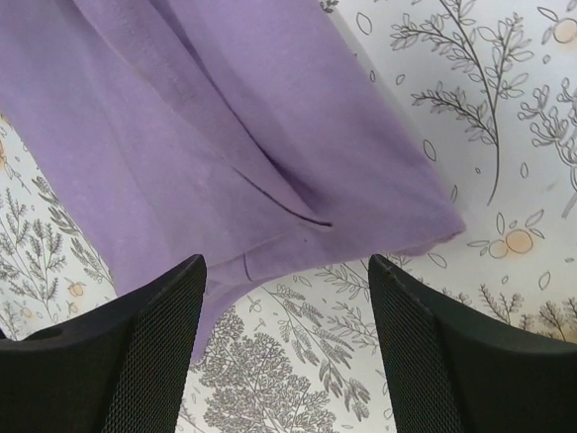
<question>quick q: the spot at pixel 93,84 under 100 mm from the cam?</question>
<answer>No</answer>
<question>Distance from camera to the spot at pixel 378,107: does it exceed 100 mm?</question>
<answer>Yes</answer>
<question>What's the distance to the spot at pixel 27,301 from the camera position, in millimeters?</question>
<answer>Maybe 319 mm.</answer>
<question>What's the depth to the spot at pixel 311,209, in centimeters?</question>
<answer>Maybe 19.6 cm.</answer>
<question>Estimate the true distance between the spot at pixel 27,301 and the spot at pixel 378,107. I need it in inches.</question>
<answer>It comes to 12.5 in.</answer>
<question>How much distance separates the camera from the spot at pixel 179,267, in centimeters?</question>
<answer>12.8 cm from the camera.</answer>
